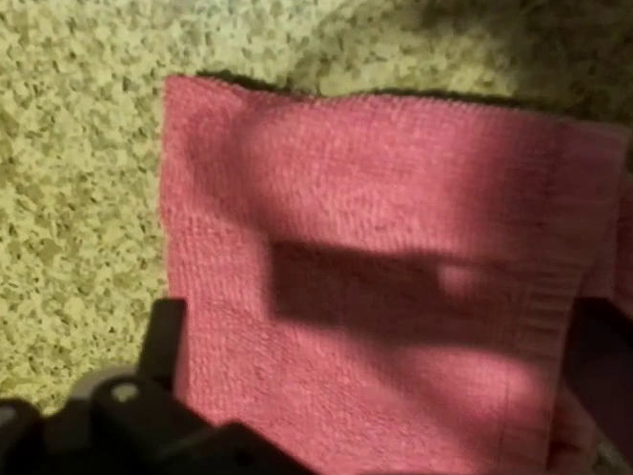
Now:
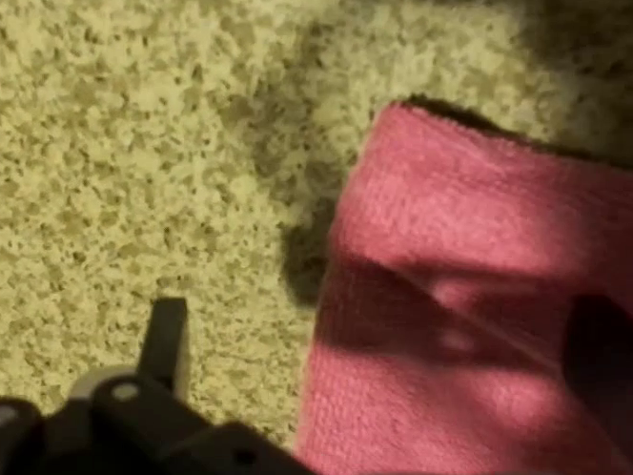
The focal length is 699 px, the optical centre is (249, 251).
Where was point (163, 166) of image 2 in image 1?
[11, 308]
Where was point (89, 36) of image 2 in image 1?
out of view
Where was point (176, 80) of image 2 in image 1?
[0, 239]
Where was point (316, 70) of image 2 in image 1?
[93, 206]
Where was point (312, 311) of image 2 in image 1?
hidden
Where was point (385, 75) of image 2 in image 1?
[142, 197]
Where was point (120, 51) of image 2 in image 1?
out of view
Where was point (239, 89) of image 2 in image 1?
[46, 234]
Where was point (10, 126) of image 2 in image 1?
out of view
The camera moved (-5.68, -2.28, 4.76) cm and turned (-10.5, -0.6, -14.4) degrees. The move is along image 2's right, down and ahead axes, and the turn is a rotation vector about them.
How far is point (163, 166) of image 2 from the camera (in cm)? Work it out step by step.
Match in image 1: (11, 308)
Lens distortion: small
Without the rotation = (11, 308) rotated by (10.5, 0.6, 14.4) degrees = (26, 120)
Parallax in x = 26 - 163 = -137 px
Pixels from centre = 26 - 249 = -223 px
Depth = (focal length * move right - pixels from centre * move ahead) / parallax = (699 * (-5.68) - (-223) * 4.76) / (-137) = (-3970.32 - (-1061.48)) / (-137) = -2908.84 / (-137) = 21.2 cm
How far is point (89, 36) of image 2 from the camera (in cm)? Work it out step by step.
Match in image 1: out of view, so can't triangulate
Estimated depth: about 19.8 cm
